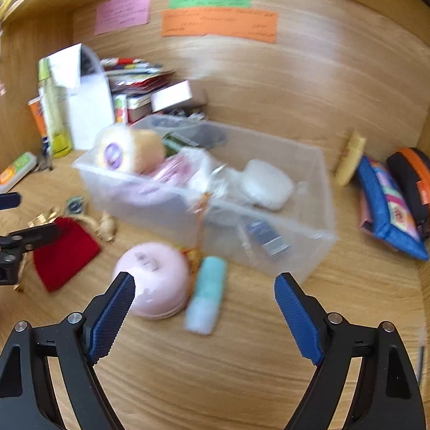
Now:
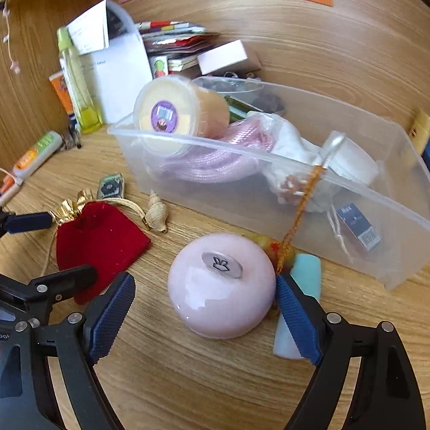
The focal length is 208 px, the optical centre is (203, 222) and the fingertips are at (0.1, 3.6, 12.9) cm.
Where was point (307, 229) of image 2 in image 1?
[218, 239]
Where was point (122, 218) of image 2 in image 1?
[81, 230]
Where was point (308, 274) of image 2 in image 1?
[211, 272]
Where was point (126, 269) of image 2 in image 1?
[82, 268]
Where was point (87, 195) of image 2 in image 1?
[57, 211]
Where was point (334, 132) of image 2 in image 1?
[252, 160]
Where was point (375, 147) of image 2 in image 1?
[297, 170]
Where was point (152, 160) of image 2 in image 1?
[104, 187]
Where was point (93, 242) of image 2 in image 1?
[60, 248]
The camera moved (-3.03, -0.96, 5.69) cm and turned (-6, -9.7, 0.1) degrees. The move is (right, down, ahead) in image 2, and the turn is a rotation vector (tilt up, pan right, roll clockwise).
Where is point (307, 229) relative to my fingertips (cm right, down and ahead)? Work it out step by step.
Same point in image 1: (218, 239)
Lens distortion: too large to triangulate
Estimated depth ≈ 12.4 cm
Right of the camera ≈ 6.8 cm
Down from the camera ≈ 0.5 cm
Offset = (right, down, depth) - fingertips = (6.8, 0.5, 12.4) - (0.1, 3.6, 12.9) = (6.7, -3.1, -0.5) cm
Between the fingers? no
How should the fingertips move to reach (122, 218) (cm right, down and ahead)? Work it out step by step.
Same point in image 1: (81, 230)
Lens distortion: too large to triangulate
Estimated depth ≈ 16.6 cm
Right of the camera ≈ -6.8 cm
Down from the camera ≈ -0.3 cm
Offset = (right, down, depth) - fingertips = (-6.8, -0.3, 16.6) - (0.1, 3.6, 12.9) = (-6.9, -3.9, 3.7) cm
Between the fingers? no
